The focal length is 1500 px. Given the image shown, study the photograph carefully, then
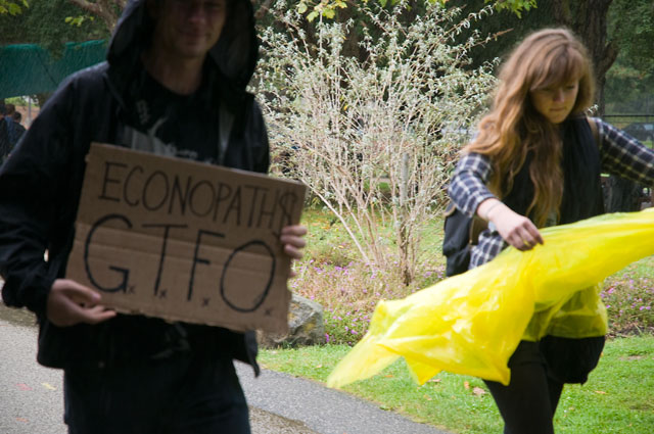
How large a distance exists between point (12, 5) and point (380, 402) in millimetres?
13889

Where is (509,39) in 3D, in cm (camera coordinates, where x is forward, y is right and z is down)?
(3667, 446, -435)

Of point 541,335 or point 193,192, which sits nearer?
point 193,192

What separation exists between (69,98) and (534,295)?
1995mm

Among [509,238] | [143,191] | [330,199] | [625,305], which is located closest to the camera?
[143,191]

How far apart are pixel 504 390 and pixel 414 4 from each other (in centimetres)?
2425

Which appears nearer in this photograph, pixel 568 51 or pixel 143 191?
pixel 143 191

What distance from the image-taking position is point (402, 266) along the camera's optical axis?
15.5 metres

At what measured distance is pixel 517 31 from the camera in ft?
119

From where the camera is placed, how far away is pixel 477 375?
16.5 feet

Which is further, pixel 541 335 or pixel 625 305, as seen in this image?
pixel 625 305

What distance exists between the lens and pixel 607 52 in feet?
116

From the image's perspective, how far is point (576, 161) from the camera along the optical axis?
17.3ft

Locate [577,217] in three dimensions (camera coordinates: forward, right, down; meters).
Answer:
(5.43, 0.91, 0.00)

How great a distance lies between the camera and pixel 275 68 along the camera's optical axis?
17.7 metres

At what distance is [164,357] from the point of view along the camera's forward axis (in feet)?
12.3

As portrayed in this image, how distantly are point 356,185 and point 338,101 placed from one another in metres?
0.98

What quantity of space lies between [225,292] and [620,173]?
2270 millimetres

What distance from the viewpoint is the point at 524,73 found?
521 centimetres

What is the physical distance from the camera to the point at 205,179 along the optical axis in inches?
149

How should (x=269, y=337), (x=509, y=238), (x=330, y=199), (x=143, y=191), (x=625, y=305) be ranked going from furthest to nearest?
(x=330, y=199) > (x=625, y=305) > (x=269, y=337) > (x=509, y=238) > (x=143, y=191)

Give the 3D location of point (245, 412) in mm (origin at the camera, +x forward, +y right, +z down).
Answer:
(4051, -219, 527)

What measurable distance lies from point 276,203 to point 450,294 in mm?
1535
